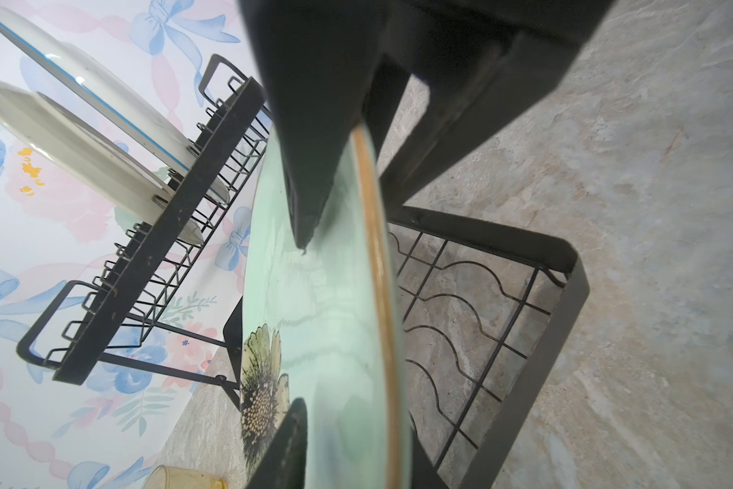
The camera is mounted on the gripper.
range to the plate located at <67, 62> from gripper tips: 9.8 in
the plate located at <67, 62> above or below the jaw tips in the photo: above
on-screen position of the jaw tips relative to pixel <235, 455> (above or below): above
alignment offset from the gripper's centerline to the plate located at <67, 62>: left by 6.7 in, up by 4.3 in
